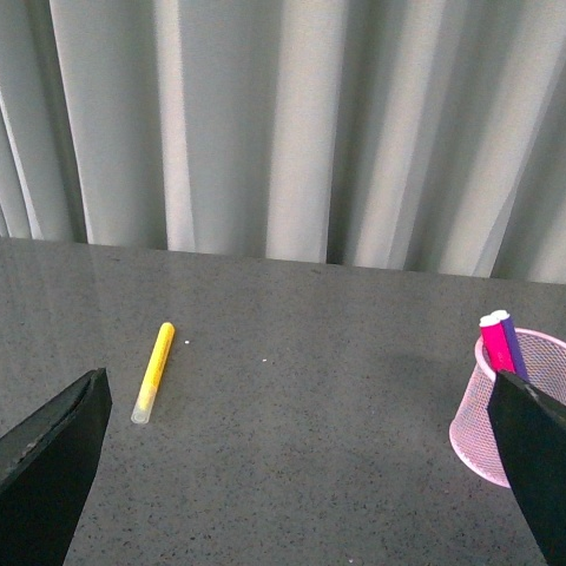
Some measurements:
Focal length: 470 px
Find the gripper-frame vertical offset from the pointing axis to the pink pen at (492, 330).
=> Go 12.2 centimeters down.
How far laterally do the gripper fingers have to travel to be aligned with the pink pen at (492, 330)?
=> From here, 16.2 centimeters right.
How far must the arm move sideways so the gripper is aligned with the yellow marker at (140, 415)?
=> Estimate: 10.6 centimeters left.
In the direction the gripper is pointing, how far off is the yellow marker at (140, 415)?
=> I'd say 22.6 centimeters.
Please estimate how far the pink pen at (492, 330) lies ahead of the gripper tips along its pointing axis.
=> Roughly 19.7 centimeters.
